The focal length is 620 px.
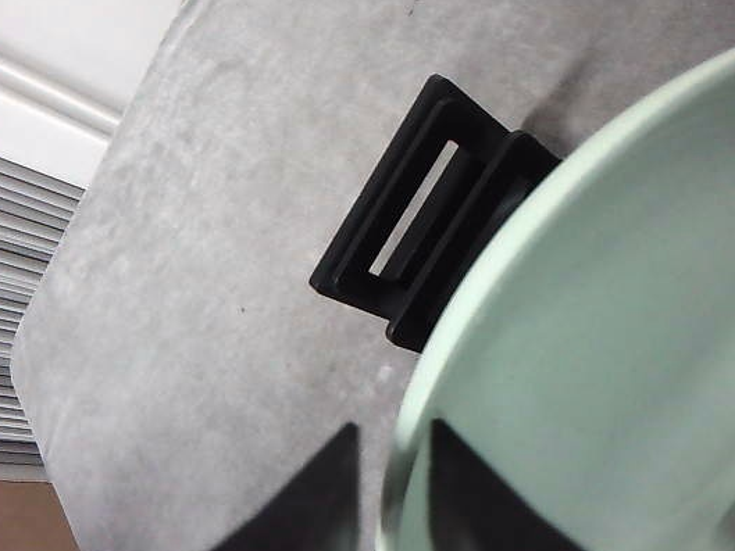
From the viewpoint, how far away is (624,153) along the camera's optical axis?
4.04 inches

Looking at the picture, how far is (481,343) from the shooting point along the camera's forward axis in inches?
4.70

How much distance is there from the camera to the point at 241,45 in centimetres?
57.7

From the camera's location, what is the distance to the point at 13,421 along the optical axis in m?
1.522

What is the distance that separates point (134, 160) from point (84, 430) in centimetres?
27.2

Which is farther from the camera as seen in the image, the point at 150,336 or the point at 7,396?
the point at 7,396

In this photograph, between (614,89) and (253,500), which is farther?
(253,500)

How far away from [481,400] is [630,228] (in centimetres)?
4.7

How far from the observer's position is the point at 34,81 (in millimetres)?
1257

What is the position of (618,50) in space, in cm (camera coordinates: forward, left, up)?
(32.1, -12.9, 11.5)

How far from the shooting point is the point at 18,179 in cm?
132.2

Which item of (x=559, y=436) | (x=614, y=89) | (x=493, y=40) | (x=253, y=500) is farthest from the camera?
(x=253, y=500)

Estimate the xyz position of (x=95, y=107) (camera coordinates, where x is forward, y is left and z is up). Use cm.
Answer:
(134.3, 56.5, 34.9)

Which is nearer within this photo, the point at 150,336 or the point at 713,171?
the point at 713,171

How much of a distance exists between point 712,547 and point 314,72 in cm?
41.4

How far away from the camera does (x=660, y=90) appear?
10.3 cm

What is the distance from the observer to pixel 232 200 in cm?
52.0

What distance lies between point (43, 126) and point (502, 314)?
1396 millimetres

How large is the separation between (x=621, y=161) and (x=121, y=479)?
0.511 metres

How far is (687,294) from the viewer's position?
5.75 inches

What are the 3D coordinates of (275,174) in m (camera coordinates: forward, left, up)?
(0.490, 0.071, 0.078)

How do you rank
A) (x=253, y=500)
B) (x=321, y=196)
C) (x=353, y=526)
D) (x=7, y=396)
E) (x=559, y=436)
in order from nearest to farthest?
(x=353, y=526), (x=559, y=436), (x=253, y=500), (x=321, y=196), (x=7, y=396)

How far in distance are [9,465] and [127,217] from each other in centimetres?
123.5
